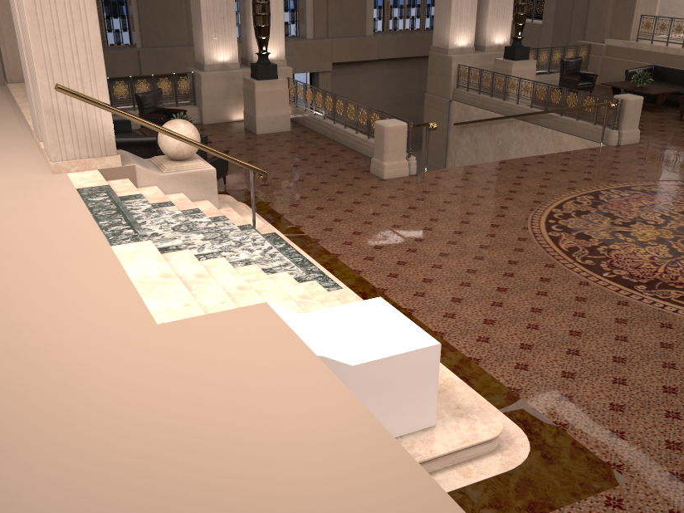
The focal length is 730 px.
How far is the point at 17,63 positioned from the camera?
1274cm

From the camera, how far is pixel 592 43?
1937cm

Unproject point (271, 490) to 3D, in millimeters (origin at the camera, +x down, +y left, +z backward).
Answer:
(1059, 322, -3236)

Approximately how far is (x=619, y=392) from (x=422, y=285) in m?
2.47

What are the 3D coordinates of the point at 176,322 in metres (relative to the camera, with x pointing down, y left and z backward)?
(0.43, 1.09, -4.78)

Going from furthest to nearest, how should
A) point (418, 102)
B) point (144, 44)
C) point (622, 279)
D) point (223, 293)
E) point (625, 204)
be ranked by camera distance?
1. point (418, 102)
2. point (144, 44)
3. point (625, 204)
4. point (622, 279)
5. point (223, 293)

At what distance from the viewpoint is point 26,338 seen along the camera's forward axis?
4.57 m

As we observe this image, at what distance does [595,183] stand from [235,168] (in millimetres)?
5580

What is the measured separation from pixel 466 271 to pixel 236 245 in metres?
2.57

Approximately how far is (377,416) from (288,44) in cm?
1895

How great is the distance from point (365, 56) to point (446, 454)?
66.0 ft

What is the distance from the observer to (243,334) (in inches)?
182

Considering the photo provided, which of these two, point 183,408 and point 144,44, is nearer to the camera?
point 183,408

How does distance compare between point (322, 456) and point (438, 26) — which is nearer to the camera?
point (322, 456)

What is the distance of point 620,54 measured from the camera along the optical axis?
61.5 ft

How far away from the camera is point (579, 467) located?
490cm

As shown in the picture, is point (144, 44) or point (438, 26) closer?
point (438, 26)

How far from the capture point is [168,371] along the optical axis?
165 inches

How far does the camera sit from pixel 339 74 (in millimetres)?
23986

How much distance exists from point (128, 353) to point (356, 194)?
6587mm

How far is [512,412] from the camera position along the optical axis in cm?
550

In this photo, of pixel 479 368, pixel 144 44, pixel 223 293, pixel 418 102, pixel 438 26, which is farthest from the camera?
pixel 418 102

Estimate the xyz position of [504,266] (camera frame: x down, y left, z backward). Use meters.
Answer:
(0.12, -1.80, -8.17)
